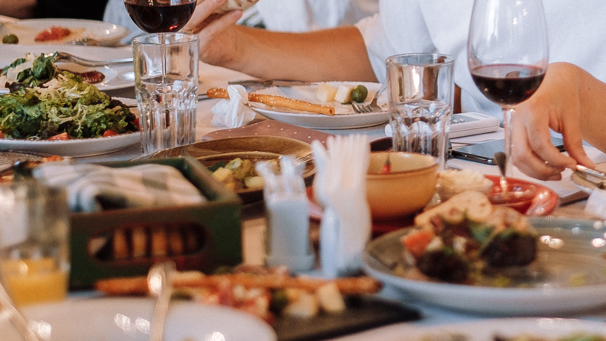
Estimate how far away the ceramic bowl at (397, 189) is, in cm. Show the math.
Edge pixels: (366, 185), (436, 185)
Real span ≈ 7.4 cm
Apparent span = 436 − 366 = 70 px
Focal length ≈ 3030 px
Depth = focal length × real span ÷ apparent span = 3030 × 7.4 ÷ 70 = 320.3 cm
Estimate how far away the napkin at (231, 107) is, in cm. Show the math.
Edge pixels: (212, 112), (255, 112)
Real span ≈ 5.2 cm
Apparent span = 255 − 212 = 43 px
Depth = focal length × real span ÷ apparent span = 3030 × 5.2 ÷ 43 = 366.4 cm
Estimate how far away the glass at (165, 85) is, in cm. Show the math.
Edge pixels: (165, 33), (168, 148)
Real span ≈ 13.4 cm
Apparent span = √((168 − 165)² + (148 − 33)²) = 115 px
Depth = focal length × real span ÷ apparent span = 3030 × 13.4 ÷ 115 = 353.1 cm
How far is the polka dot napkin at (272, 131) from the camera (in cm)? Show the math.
Edge pixels: (207, 133), (327, 138)
Real span ≈ 13.8 cm
Apparent span = √((327 − 207)² + (138 − 133)²) = 120 px
Depth = focal length × real span ÷ apparent span = 3030 × 13.8 ÷ 120 = 348.4 cm
